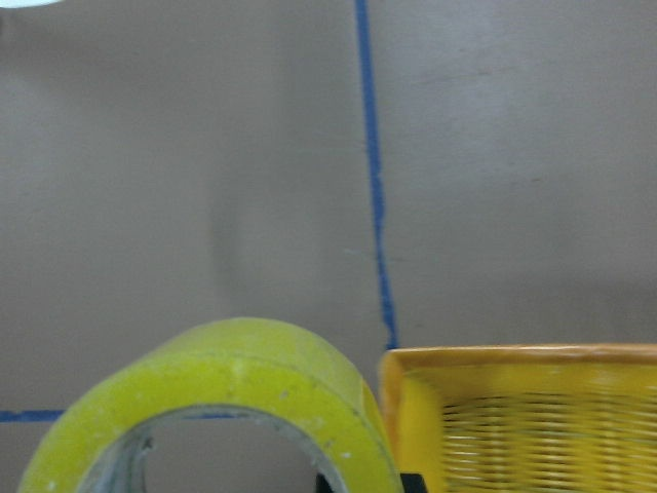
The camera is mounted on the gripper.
depth check: the spot at pixel x=306, y=29 vs the spot at pixel x=611, y=16, which is farther The spot at pixel x=306, y=29
How far does the camera sit from the spot at pixel x=468, y=479? No need to be exact. Don't use digits. Thirty-one centimetres
Does the spot at pixel x=618, y=280 or the spot at pixel x=62, y=131 sit farther from the camera? The spot at pixel x=62, y=131
